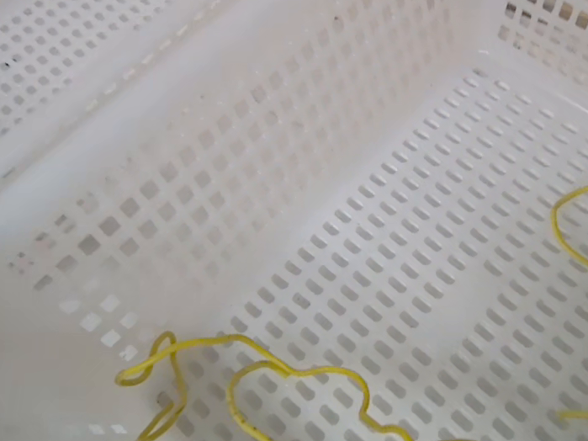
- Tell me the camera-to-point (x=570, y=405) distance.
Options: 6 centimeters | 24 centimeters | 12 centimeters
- 24 centimeters
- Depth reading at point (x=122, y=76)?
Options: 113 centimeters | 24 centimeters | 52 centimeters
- 24 centimeters
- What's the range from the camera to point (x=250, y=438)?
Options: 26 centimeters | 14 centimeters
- 26 centimeters
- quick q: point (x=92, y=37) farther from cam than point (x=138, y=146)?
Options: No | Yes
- Yes
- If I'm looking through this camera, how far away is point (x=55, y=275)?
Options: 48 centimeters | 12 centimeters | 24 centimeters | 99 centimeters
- 24 centimeters
